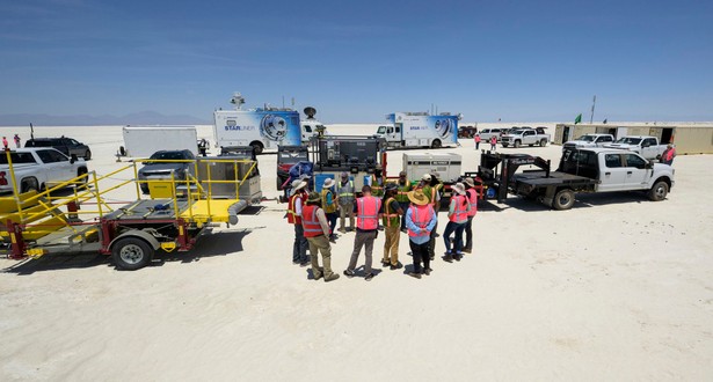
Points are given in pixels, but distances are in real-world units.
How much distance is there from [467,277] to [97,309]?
5858 mm

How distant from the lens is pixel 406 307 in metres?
5.05

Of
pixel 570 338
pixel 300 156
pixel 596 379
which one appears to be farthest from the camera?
pixel 300 156

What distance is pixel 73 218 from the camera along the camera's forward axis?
26.3 ft

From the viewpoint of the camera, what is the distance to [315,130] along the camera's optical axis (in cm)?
2766

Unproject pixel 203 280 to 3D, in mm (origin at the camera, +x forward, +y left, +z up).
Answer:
(5949, 2663, -1563)

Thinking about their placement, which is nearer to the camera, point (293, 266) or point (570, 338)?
point (570, 338)

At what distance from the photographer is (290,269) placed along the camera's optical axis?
640 centimetres

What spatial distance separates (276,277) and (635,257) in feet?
23.2

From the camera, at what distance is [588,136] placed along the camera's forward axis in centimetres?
2569

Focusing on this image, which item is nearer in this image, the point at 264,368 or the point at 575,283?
the point at 264,368

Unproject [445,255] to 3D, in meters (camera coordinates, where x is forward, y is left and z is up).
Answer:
(6.82, -1.78, -1.28)

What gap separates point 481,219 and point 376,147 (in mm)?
4245

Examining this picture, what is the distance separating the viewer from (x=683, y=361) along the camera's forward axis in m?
3.90

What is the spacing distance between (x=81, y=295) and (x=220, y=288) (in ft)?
6.99

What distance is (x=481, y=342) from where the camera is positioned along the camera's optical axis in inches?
167

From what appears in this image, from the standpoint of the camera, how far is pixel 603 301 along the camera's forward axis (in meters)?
5.20

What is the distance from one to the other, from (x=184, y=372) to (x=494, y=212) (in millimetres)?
9030

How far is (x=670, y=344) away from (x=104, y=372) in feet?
21.9

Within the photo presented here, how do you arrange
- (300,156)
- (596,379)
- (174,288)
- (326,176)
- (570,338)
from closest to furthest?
(596,379) → (570,338) → (174,288) → (326,176) → (300,156)

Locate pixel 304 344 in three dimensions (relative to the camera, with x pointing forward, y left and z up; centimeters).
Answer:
(424, 65, -190)

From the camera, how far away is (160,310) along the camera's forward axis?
502 cm

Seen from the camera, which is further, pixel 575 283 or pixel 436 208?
pixel 436 208
